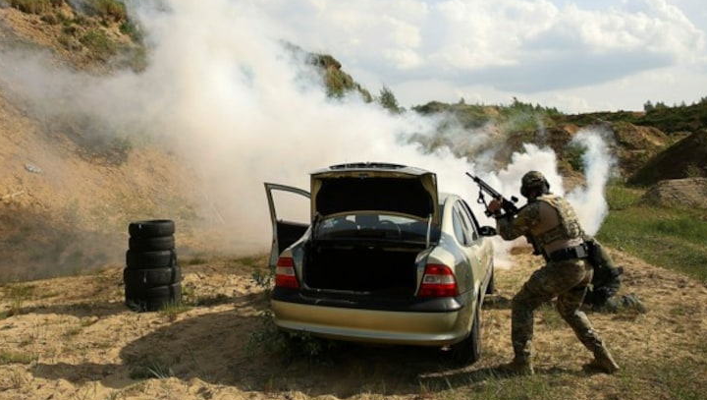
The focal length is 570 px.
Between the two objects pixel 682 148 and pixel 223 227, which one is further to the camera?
pixel 682 148

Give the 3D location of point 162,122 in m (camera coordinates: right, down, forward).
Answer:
(-5.92, -2.41, 17.60)

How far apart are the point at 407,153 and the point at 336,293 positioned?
9980 millimetres

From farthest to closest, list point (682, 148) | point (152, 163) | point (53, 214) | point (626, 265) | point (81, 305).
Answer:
point (682, 148) → point (152, 163) → point (53, 214) → point (626, 265) → point (81, 305)

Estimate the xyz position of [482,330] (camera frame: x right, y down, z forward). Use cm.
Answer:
(142, 144, 634)

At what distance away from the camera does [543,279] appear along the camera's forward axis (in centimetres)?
492

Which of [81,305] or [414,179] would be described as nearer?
[414,179]

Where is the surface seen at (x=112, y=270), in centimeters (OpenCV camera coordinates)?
(-411, 120, 969)

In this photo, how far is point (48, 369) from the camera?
518 cm

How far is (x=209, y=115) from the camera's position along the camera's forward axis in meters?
17.4

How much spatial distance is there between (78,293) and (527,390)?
627 centimetres

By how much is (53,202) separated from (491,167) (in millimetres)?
18392

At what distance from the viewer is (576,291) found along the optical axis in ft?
16.6

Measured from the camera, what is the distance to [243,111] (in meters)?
17.5

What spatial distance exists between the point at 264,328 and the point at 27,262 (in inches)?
284

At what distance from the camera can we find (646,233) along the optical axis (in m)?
14.5

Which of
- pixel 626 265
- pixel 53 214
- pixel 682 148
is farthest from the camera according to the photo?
pixel 682 148

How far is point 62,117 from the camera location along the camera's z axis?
16167 millimetres

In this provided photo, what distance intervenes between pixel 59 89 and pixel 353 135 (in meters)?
8.88

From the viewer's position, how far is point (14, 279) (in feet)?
30.1

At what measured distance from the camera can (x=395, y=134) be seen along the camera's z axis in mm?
15571

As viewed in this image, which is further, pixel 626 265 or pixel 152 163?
pixel 152 163

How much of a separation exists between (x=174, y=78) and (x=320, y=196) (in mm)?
13361
